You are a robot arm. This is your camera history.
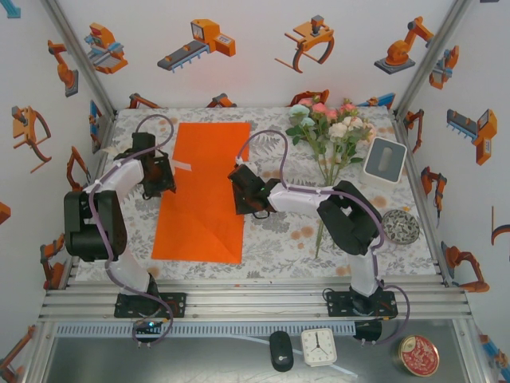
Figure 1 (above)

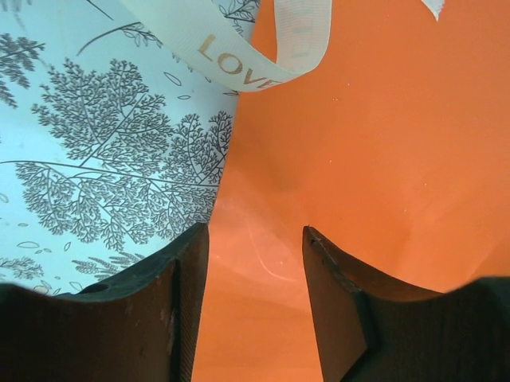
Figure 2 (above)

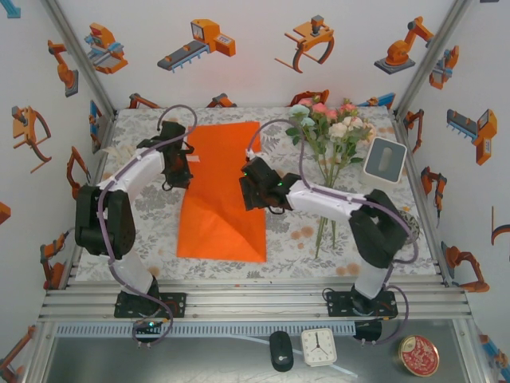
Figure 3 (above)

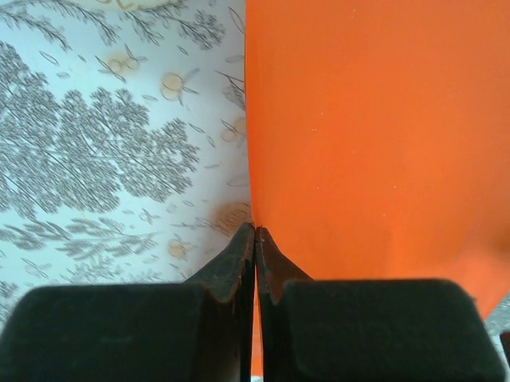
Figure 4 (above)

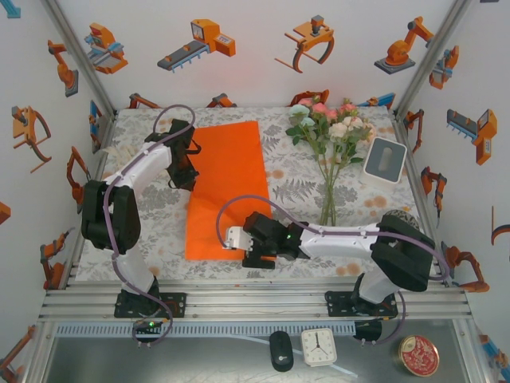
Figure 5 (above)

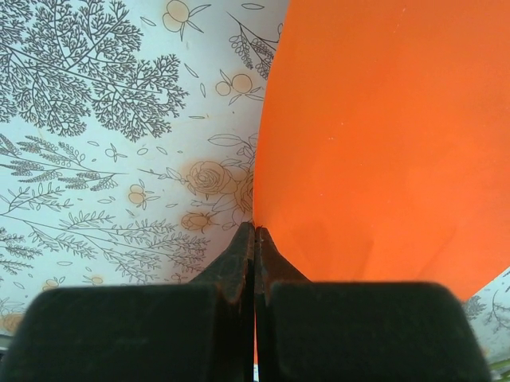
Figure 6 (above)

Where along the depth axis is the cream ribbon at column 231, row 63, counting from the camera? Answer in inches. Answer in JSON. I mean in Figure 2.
{"value_in": 5}
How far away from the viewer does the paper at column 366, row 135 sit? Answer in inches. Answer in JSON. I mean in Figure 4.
{"value_in": 8}
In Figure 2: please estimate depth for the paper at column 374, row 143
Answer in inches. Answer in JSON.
{"value_in": 7}
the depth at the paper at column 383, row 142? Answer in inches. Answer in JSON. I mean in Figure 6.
{"value_in": 6}
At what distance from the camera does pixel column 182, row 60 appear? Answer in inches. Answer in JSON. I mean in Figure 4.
{"value_in": 7}
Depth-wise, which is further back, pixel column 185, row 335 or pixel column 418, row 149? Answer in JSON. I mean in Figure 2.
{"value": "pixel column 418, row 149"}
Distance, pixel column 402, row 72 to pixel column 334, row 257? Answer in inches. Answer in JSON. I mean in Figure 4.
{"value_in": 5}
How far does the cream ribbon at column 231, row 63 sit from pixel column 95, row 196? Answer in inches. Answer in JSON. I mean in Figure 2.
{"value_in": 4}
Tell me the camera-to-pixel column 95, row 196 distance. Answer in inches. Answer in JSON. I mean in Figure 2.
{"value_in": 7}
